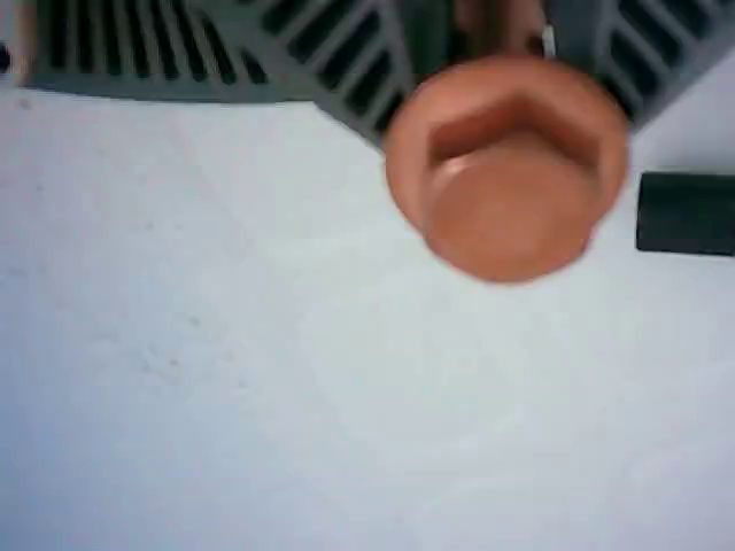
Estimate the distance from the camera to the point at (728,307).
30.0cm
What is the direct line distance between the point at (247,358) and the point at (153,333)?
4.1cm
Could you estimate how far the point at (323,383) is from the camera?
23.0cm
